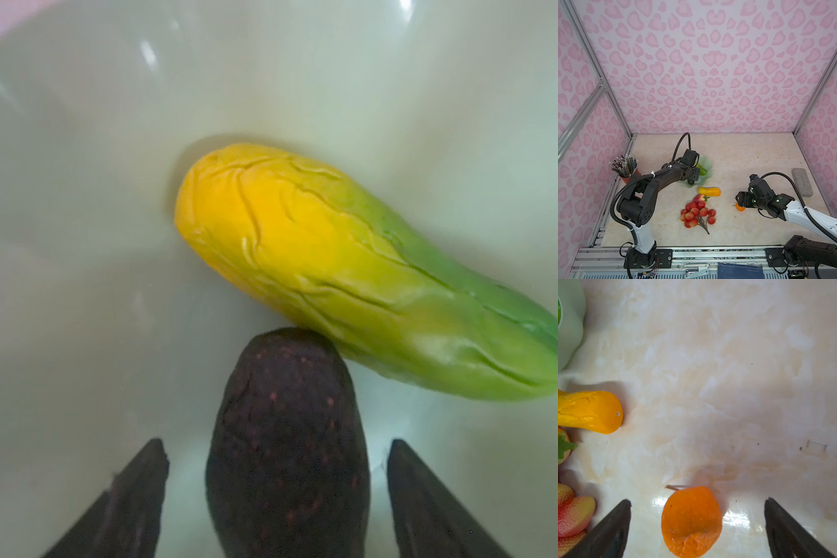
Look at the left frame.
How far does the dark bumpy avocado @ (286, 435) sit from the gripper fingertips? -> Estimated at 2cm.
